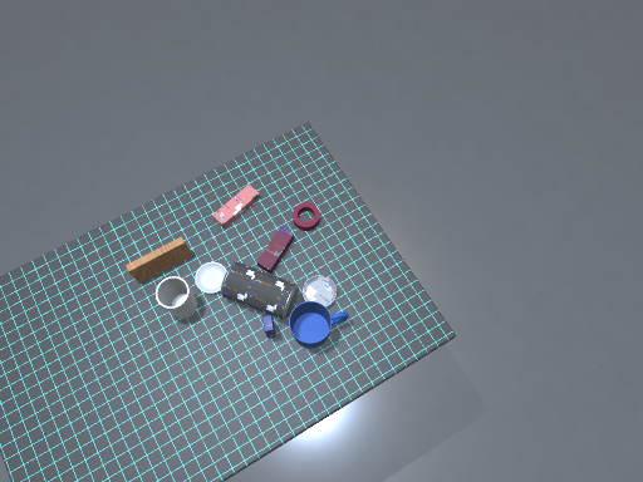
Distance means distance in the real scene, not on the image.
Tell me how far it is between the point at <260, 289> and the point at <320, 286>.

~12.1 cm

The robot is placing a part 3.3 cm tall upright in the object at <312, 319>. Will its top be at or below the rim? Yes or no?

yes

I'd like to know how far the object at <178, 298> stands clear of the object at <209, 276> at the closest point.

~1.5 cm

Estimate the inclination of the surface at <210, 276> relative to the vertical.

~89°

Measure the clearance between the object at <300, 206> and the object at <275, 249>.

~2.1 cm

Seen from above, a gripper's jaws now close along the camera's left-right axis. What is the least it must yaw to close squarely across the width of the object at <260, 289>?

~68°

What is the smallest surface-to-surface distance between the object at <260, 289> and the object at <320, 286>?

~0.8 cm

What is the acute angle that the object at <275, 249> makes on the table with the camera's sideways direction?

~60°

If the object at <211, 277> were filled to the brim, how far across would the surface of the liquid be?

~5.4 cm

